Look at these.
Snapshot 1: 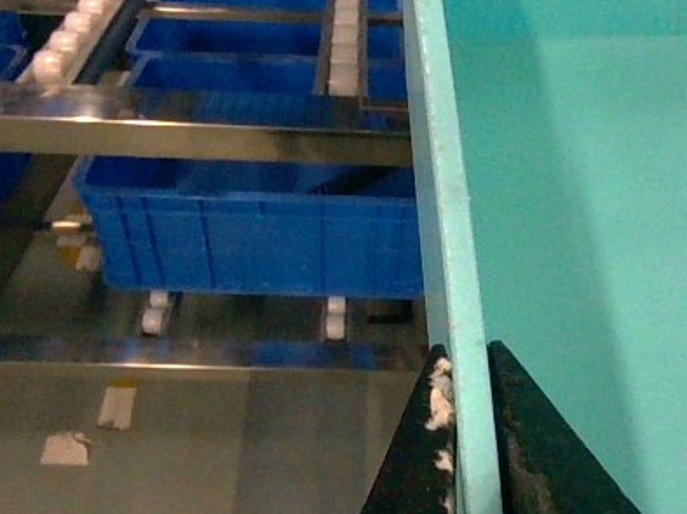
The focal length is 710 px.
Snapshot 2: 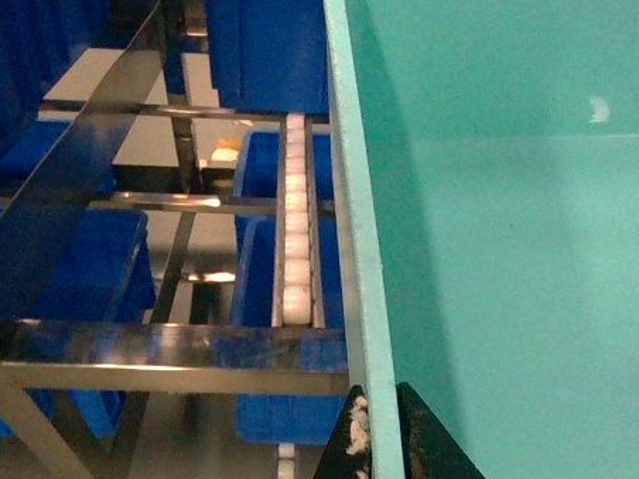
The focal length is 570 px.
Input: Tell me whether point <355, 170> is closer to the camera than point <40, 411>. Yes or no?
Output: yes
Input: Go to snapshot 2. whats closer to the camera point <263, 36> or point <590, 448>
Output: point <590, 448>
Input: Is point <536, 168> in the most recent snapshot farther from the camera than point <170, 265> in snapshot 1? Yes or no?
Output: no
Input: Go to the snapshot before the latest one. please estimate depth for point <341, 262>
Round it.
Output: 88 cm
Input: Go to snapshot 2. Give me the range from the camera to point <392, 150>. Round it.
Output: 23 cm
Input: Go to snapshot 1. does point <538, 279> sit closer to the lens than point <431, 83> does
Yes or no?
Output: no
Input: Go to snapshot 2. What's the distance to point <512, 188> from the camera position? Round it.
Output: 22 cm
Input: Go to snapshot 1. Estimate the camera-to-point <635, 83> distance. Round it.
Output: 21 cm
